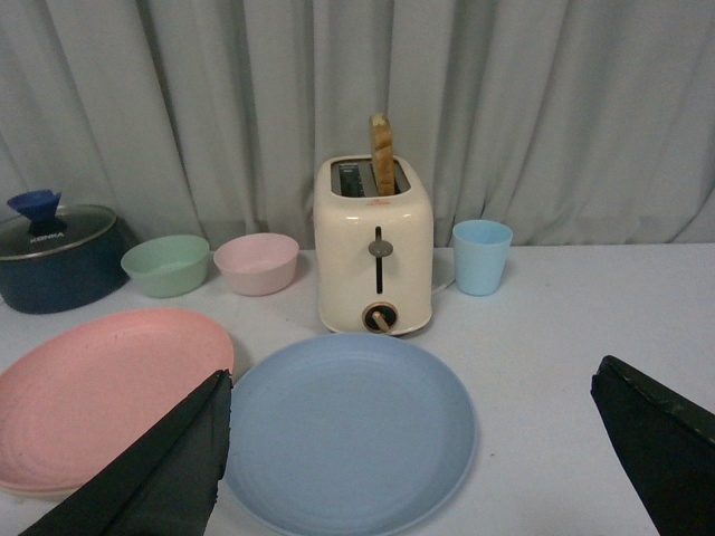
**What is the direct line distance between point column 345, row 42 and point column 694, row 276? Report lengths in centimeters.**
57.7 cm

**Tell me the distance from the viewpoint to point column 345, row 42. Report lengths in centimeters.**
54.2 cm

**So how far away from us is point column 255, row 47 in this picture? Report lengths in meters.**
0.538 m

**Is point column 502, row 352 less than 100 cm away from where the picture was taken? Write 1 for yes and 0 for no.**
1

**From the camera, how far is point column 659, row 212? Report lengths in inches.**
26.5 in

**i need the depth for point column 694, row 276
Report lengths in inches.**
24.7 in

